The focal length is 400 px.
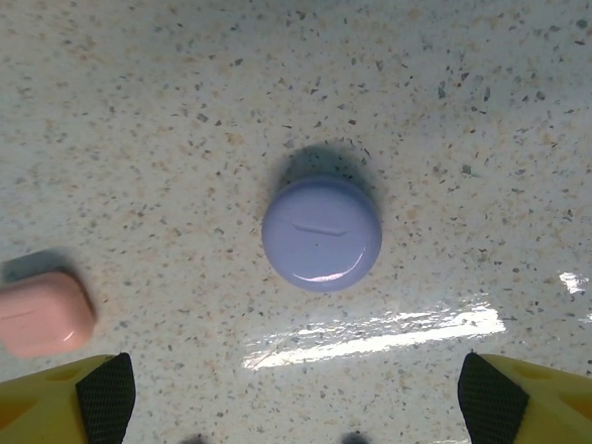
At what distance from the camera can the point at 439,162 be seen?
0.16 m

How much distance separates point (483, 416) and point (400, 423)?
0.427 feet

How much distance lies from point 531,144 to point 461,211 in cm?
3.5

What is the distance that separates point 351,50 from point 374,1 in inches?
0.72

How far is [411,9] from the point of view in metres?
0.14

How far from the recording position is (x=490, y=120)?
0.490 ft

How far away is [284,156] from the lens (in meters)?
0.17

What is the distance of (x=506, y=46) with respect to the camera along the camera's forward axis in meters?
0.14

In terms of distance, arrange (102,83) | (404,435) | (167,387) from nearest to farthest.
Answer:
(102,83) → (404,435) → (167,387)

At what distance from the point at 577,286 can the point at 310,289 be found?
0.11 m

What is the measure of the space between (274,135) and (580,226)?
0.13m

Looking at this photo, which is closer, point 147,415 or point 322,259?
point 322,259

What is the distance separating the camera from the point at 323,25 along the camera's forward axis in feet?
0.50

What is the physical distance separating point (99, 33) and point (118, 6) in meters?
0.01

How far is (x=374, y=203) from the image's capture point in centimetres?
16.7

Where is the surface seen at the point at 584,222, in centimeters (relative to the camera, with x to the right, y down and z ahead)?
(11.1, 0.0, 15.3)

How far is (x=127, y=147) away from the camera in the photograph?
0.18 m

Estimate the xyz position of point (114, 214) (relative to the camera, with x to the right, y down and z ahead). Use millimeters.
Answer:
(-91, -4, 196)

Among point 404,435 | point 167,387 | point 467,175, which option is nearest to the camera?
point 467,175

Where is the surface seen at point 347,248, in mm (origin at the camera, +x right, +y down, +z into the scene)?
(20, 11, 155)

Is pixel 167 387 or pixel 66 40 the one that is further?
pixel 167 387

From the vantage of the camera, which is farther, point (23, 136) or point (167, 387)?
point (167, 387)

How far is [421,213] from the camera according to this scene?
0.16 meters
